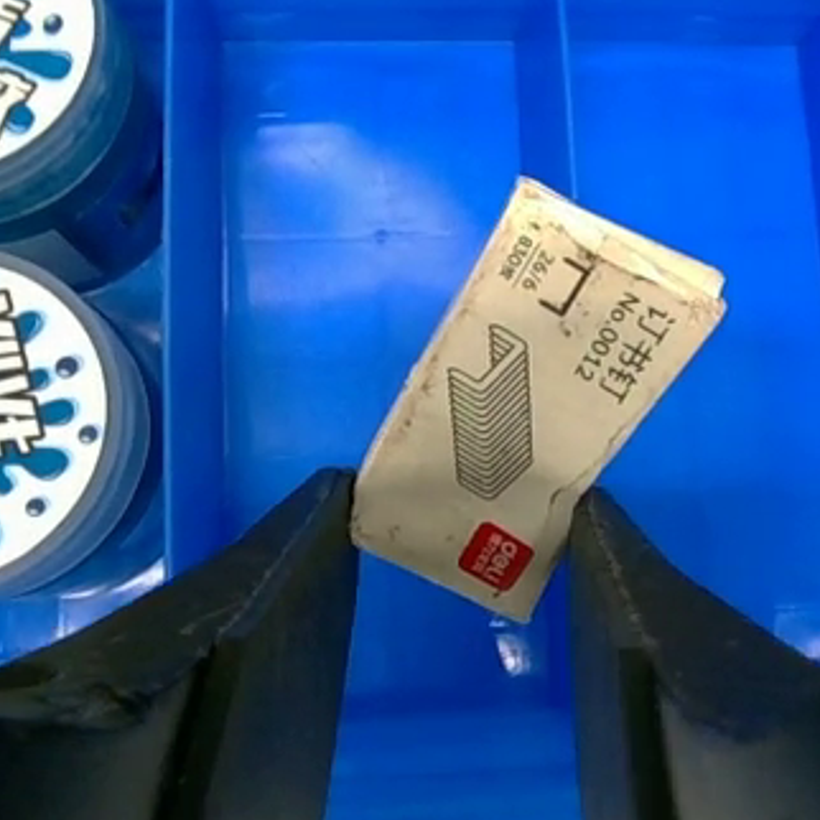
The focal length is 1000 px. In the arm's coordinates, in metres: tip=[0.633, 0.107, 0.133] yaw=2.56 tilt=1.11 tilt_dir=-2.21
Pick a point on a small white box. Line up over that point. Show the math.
Small white box: pixel (538, 395)
Where the gripper would land: (458, 503)
Error right in the image ≈ 0.009 m
Error up in the image ≈ 0.012 m
Image right, in the arm's axes = (cos(yaw), sin(yaw)) = (cos(2.56), sin(2.56)) = (-0.836, 0.549)
Image up, in the arm's axes = (-sin(yaw), cos(yaw)) = (-0.549, -0.836)
Move = error right · image right + error up · image up = 0.009 · (-0.836, 0.549) + 0.012 · (-0.549, -0.836) = (-0.014, -0.005) m
New position = tip + move = (0.633, 0.107) + (-0.014, -0.005) = (0.619, 0.102) m
Distance to move = √((-0.014)² + (-0.005)²) = 0.015 m
Already lined up (within 0.02 m)? 0.015 < 0.02, so yes
